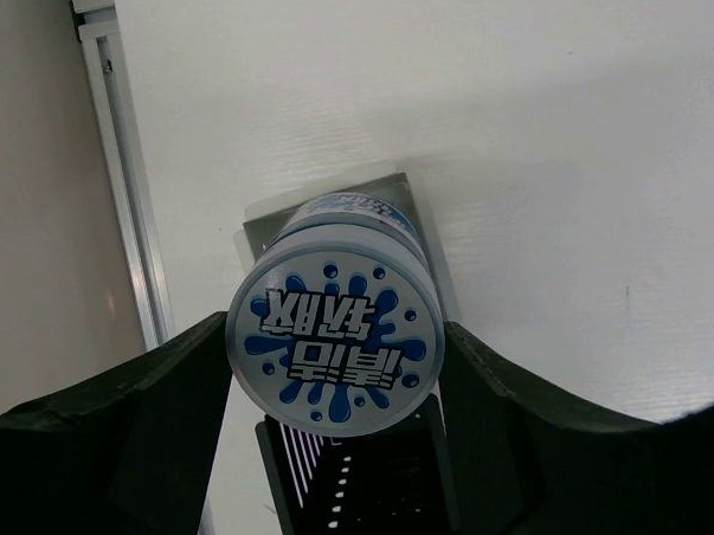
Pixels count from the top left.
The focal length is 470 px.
- range to the round blue-white tin at (342, 284): 127 mm
- camera-to-point (81, 140) distance: 332 mm
- nearest pick (point (223, 152), point (10, 355)): point (10, 355)
- camera range to point (449, 269): 304 mm
- depth of point (128, 162): 336 mm
- true distance point (315, 144) to the round blue-white tin at (342, 284): 195 mm
- point (155, 463) camera distance: 88 mm
